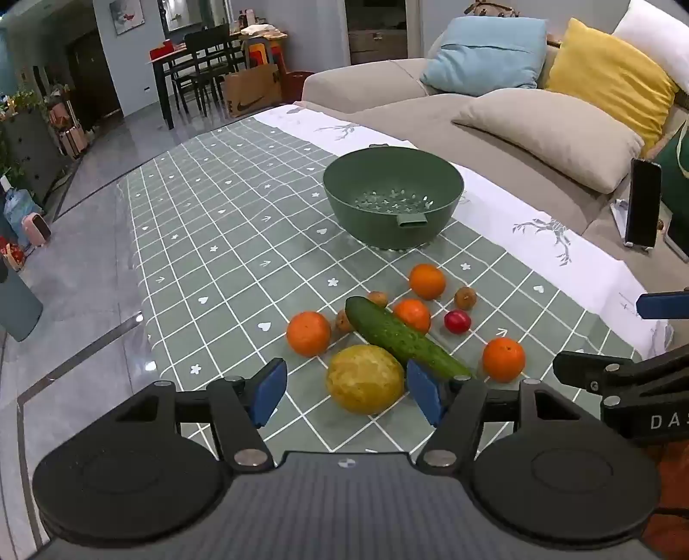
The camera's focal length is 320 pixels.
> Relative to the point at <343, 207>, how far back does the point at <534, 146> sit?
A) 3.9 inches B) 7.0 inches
B
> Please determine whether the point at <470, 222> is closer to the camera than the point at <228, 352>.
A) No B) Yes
A
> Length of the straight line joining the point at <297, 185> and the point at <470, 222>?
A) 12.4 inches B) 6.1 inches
A
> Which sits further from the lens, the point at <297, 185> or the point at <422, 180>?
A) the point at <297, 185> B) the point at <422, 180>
A
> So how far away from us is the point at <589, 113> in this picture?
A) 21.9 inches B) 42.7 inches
A
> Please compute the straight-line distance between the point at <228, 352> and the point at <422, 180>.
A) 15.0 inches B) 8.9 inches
A
